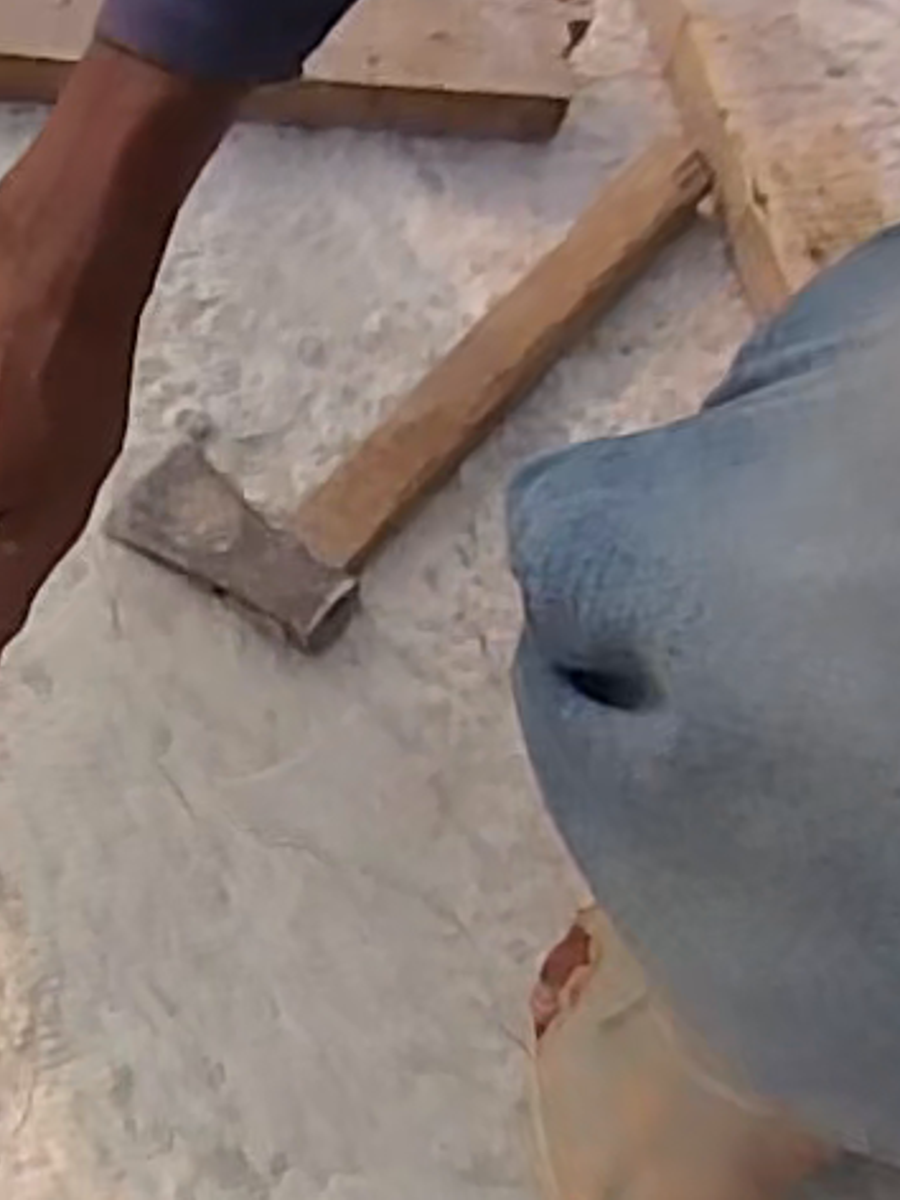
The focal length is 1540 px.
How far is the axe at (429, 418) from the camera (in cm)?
67.8
